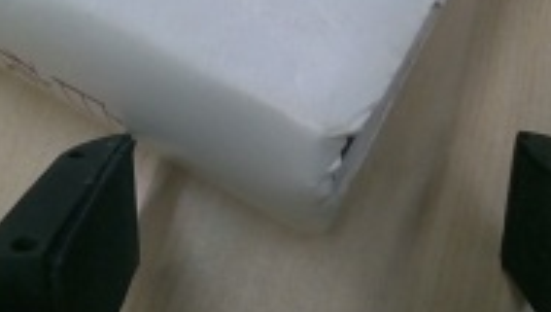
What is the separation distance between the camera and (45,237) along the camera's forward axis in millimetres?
66

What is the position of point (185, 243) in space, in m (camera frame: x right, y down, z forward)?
(-0.016, 0.015, 0.110)

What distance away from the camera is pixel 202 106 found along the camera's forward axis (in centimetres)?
8.0

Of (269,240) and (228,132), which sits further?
(269,240)

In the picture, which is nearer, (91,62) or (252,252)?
(91,62)

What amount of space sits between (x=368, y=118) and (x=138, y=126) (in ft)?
0.117

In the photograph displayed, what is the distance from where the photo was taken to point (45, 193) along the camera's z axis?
0.075 m

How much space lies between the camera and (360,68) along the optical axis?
78 mm

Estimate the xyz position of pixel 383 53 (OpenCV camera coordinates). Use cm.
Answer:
(1.3, -1.3, 7.8)

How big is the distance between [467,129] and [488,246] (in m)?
0.021

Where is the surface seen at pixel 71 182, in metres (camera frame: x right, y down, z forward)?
(-0.025, 0.003, 0.078)

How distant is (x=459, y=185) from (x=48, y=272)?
7.3 cm

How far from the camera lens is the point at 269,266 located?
0.108m

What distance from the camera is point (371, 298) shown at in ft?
0.348

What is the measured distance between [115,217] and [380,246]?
47mm

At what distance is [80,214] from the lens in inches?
2.86

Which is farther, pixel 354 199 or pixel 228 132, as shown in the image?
pixel 354 199

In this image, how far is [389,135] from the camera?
11.5 centimetres

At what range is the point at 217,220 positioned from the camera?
111mm
